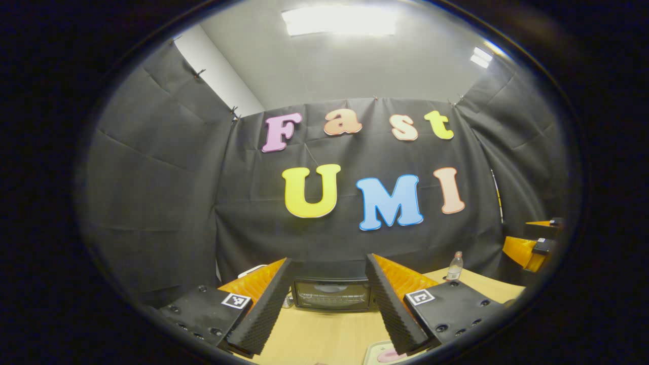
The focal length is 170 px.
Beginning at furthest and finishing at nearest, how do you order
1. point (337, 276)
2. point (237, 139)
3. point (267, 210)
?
point (237, 139) > point (267, 210) > point (337, 276)

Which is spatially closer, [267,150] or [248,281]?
[248,281]

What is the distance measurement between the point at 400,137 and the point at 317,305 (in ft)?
3.822

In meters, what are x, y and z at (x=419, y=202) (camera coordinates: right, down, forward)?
(0.545, 0.107, 0.814)

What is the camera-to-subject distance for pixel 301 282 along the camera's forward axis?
489 millimetres

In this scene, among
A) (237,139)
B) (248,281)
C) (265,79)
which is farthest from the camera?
(265,79)

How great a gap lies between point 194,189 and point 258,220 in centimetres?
47.4

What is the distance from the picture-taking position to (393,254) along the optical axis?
0.749 metres

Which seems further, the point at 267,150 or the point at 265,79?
the point at 265,79

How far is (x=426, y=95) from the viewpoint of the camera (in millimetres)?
1968

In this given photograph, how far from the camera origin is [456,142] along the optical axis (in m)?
0.877

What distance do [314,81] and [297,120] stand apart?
5.556 feet

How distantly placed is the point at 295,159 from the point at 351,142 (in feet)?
1.264

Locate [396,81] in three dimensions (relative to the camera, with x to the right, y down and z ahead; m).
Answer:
(1.155, -1.908, 1.908)

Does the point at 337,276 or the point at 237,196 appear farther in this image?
the point at 237,196

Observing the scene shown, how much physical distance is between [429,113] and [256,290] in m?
1.481

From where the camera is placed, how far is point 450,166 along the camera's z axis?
2.752 feet

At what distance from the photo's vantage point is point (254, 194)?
96.1 centimetres

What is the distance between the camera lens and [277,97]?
2.518 meters

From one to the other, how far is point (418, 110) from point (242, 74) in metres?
2.854

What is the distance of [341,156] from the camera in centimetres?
97.4

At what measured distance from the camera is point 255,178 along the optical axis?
1013 mm

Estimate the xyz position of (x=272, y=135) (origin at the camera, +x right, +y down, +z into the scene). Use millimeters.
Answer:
(-402, -434, 1142)
